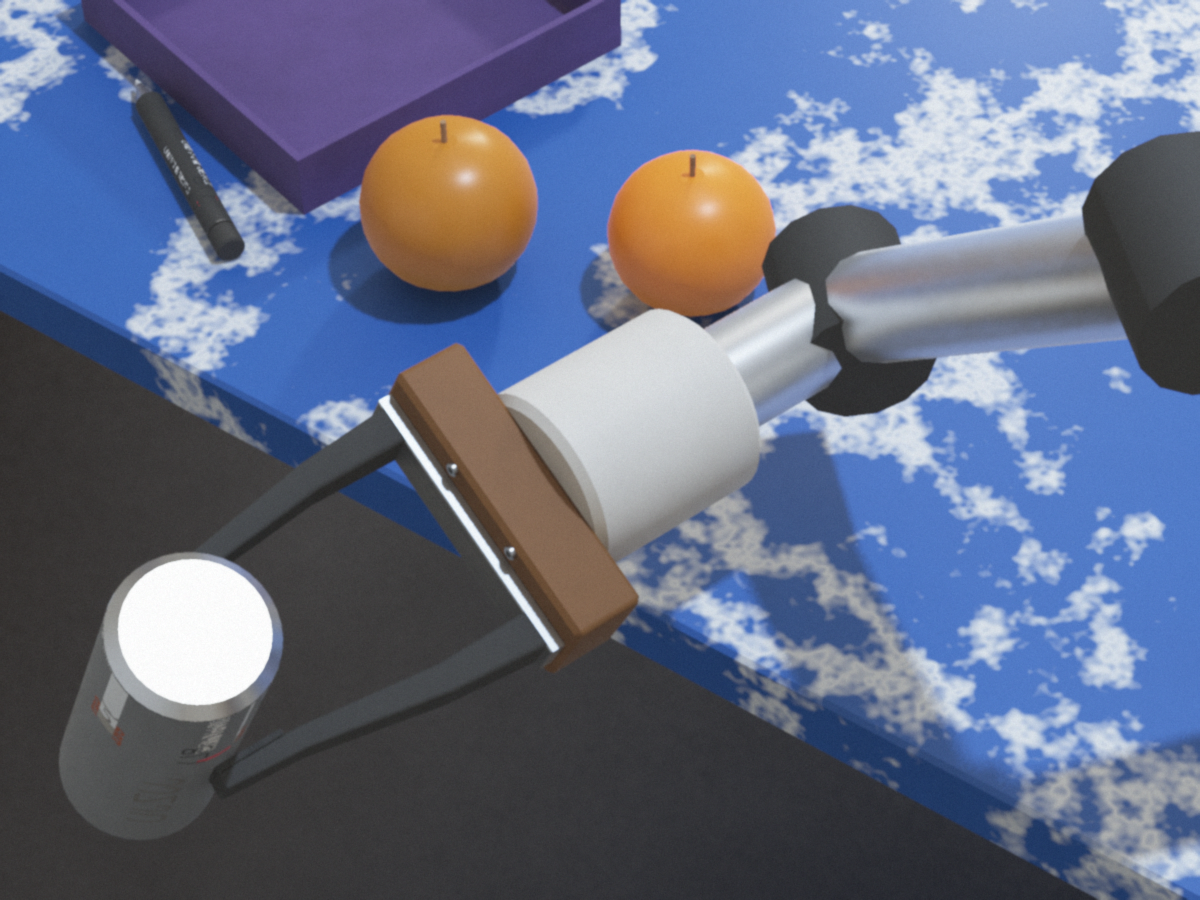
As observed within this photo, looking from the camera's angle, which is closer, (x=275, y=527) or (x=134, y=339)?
(x=275, y=527)

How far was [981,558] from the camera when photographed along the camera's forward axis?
1.049 metres

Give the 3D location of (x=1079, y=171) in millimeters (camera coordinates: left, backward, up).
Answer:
(-205, -1197, 119)

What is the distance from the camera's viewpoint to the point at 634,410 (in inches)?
36.51

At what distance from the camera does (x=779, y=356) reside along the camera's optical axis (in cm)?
97.0

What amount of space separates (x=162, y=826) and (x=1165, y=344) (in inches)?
14.18

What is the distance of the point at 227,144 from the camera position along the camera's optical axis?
1.213m

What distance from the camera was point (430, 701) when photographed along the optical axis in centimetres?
89.7

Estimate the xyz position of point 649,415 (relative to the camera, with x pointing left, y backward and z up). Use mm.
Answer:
(-16, -929, 11)

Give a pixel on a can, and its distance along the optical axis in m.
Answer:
(168,693), 0.810 m

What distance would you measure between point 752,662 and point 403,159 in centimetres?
25.3

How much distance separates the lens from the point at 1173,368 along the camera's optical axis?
2.621 ft

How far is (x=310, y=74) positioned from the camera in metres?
1.243

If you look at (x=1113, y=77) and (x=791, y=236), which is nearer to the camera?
(x=791, y=236)

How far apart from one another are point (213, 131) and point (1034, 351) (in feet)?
1.213

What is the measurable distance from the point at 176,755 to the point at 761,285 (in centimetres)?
39.9

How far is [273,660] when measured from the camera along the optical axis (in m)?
0.825

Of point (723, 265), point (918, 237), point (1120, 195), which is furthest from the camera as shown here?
point (918, 237)
